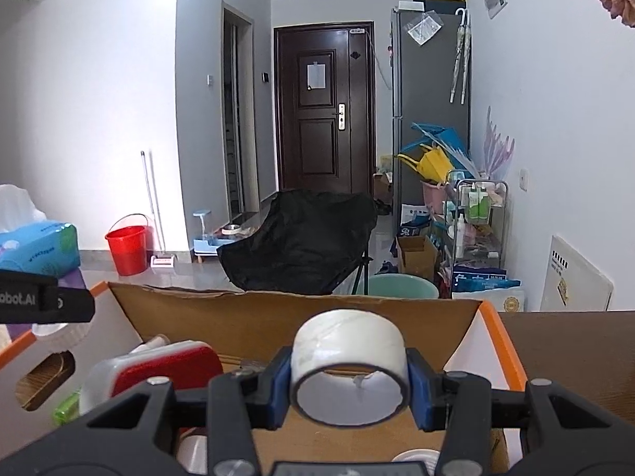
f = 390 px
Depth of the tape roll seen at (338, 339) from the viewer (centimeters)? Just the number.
12
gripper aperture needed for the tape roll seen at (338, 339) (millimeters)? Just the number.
37
